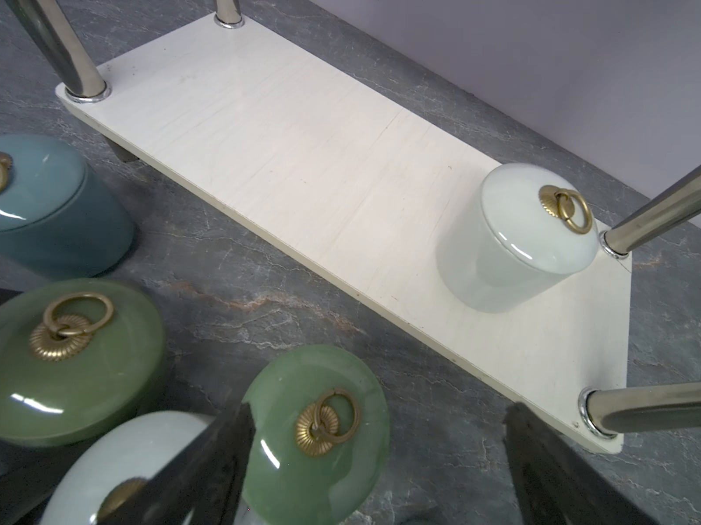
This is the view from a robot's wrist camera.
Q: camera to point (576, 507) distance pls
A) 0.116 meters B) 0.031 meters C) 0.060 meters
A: C)
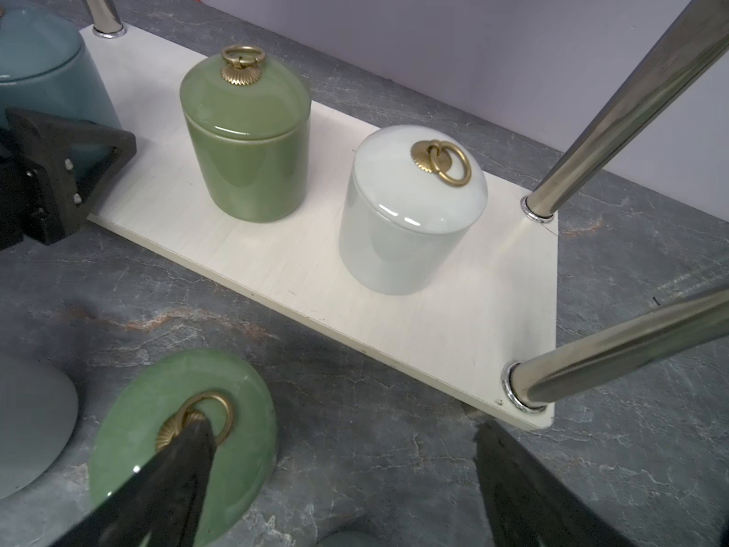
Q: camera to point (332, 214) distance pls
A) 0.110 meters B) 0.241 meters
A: B)
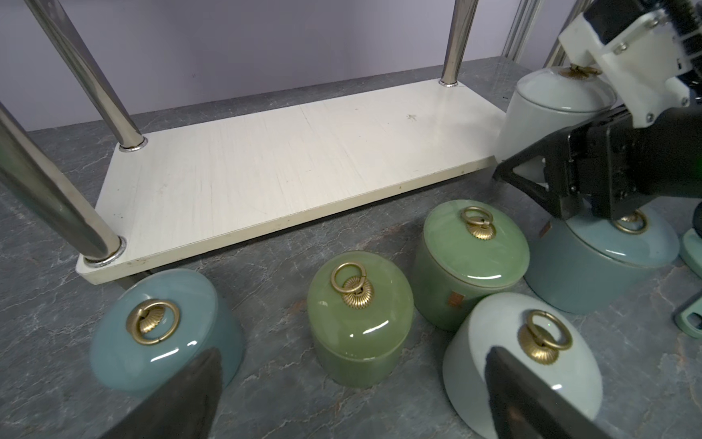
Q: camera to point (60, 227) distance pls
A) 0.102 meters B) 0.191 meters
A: B)
